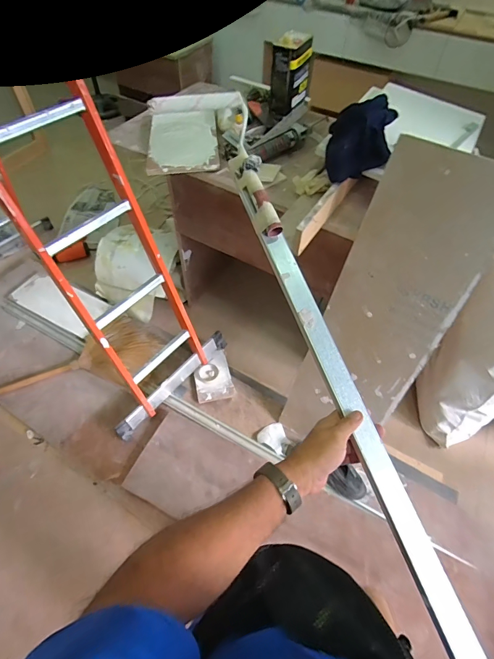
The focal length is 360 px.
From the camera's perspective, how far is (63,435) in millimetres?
1443

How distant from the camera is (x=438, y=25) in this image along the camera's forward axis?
1.916 metres

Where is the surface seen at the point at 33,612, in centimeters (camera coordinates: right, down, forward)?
(-62.1, 82.2, 105.1)

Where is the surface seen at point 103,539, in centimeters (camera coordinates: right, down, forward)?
(-46.9, 68.7, 118.3)

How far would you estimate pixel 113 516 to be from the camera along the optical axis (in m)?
1.238

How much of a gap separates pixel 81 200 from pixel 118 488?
1953 millimetres

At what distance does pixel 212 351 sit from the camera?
5.259 ft

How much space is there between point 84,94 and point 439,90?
1.824 m

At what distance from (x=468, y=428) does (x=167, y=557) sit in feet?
4.804

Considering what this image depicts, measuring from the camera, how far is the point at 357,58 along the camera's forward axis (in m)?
2.241

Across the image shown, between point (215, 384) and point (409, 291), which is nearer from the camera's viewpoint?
point (409, 291)

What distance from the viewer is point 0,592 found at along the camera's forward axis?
3.698 feet

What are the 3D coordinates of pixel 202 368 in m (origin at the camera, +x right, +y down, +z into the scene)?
(-0.191, 0.170, 1.566)

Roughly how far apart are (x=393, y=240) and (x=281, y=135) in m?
0.553

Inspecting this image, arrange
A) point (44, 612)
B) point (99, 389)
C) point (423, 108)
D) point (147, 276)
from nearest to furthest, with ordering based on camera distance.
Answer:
point (44, 612), point (423, 108), point (99, 389), point (147, 276)

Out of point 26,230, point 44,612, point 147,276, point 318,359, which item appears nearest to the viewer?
point 318,359

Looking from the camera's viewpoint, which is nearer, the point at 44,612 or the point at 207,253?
the point at 44,612

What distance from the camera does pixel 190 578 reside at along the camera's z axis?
0.325m

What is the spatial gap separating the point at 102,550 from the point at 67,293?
81.7 cm

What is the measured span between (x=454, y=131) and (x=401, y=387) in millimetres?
842

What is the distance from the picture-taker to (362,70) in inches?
90.37

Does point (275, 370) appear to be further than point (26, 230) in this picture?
Yes

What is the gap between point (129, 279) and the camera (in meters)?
1.690
